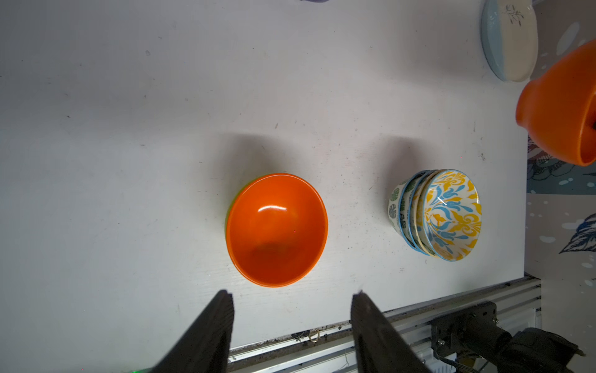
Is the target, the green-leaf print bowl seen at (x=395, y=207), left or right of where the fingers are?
Hmm, right.
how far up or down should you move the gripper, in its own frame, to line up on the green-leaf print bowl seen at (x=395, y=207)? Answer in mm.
Move 89 millimeters down.
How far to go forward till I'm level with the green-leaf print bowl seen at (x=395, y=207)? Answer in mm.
209 millimeters along the approach axis.
